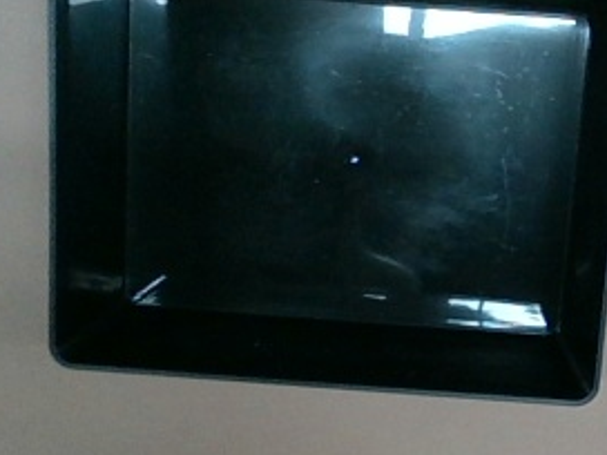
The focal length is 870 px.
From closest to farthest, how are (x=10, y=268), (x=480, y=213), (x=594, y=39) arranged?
1. (x=594, y=39)
2. (x=480, y=213)
3. (x=10, y=268)

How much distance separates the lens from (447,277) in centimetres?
58.8

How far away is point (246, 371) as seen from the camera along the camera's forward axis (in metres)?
0.522

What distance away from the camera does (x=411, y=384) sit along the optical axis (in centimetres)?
50.5

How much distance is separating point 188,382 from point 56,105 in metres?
0.227

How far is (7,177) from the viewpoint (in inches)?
24.73

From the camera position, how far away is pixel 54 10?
494 mm

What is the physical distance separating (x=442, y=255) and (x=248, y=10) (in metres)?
0.208

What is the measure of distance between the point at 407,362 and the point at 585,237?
13.8cm

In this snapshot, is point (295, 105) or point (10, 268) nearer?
point (295, 105)

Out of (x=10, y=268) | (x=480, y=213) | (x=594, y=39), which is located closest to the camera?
(x=594, y=39)

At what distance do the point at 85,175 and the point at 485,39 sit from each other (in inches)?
10.43

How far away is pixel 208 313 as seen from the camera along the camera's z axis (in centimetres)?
61.6

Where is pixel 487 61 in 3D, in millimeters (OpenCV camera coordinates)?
(121, -110, 557)

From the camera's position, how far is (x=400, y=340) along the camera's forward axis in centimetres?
57.4

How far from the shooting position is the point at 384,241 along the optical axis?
59.1 centimetres

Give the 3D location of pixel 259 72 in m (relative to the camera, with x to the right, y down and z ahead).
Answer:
(-0.027, -0.103, 0.584)

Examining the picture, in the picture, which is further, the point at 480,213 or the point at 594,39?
the point at 480,213

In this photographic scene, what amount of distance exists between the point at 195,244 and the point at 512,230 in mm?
218

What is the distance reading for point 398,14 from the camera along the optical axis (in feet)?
1.840

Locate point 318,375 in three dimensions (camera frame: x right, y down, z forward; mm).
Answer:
(10, 88, 519)

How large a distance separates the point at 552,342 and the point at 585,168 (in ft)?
0.397
